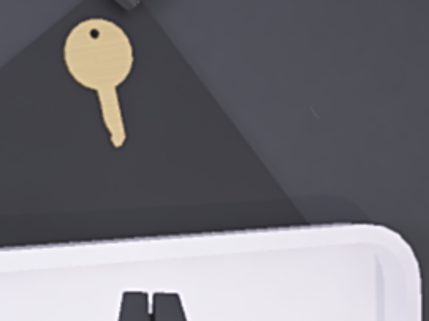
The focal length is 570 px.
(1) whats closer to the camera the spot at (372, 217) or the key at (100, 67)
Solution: The key at (100, 67).
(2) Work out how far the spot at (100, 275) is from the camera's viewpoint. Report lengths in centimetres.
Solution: 21.8cm.
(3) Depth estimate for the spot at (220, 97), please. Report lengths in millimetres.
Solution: 249mm.
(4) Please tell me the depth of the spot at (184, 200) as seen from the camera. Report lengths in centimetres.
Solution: 23.8cm.
